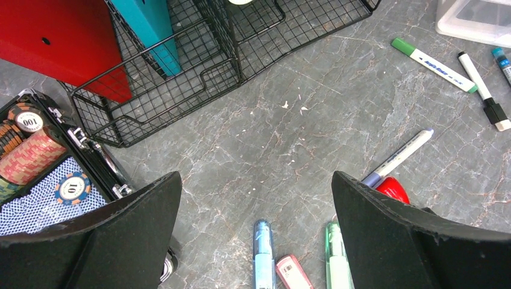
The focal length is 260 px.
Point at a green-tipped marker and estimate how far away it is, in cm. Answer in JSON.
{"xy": [405, 47], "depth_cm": 35.3}
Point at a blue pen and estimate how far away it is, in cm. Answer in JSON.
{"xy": [265, 256], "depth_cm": 29.7}
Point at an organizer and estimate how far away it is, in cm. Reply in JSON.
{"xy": [233, 38], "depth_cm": 26.7}
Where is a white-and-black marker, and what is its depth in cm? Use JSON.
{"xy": [494, 111], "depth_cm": 32.7}
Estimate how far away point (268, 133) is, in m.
0.343
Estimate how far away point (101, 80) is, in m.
0.306
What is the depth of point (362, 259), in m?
0.106
